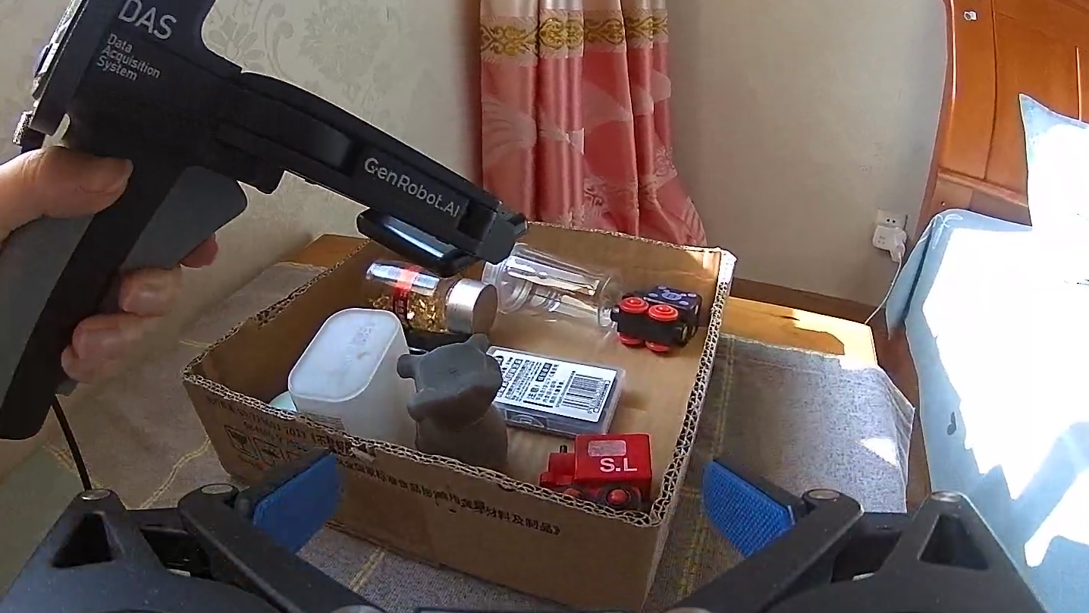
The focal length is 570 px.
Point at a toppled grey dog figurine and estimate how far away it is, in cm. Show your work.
Pixel: (456, 379)
Edges: (415, 421), (492, 401)
Span in pixels = √((492 − 415)² + (421 − 401)²) = 80 px
Actual span ≈ 3.5 cm
Depth = focal length × actual span ÷ span in pixels = 570 × 3.5 ÷ 80 = 24.9 cm
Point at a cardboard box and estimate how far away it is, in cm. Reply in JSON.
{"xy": [494, 526], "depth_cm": 21.6}
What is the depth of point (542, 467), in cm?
29.2
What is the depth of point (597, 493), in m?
0.247
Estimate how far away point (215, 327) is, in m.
0.438
